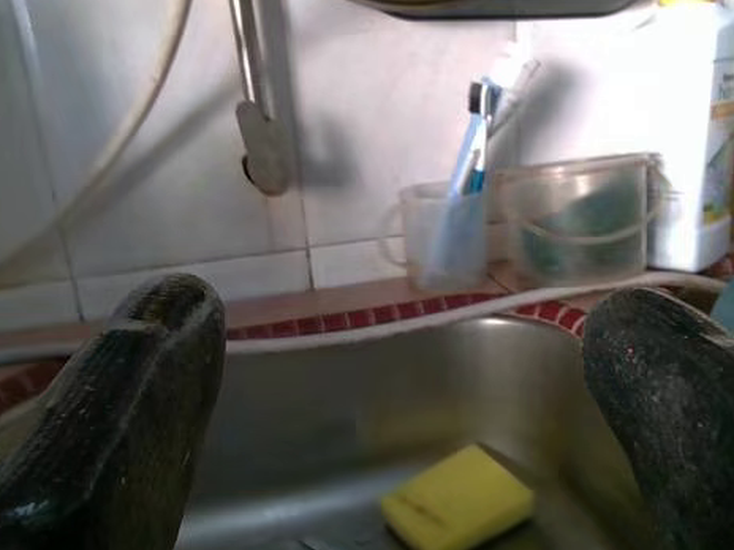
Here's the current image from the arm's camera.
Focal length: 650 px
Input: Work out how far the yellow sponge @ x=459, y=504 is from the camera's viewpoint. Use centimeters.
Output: about 45.8 cm
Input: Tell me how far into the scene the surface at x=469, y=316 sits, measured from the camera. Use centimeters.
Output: about 47.2 cm
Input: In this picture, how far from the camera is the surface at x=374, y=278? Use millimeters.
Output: about 544 mm
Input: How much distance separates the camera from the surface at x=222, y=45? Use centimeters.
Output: about 46.7 cm
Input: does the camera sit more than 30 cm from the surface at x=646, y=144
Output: yes
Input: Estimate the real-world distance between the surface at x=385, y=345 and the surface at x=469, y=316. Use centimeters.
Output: about 6.6 cm
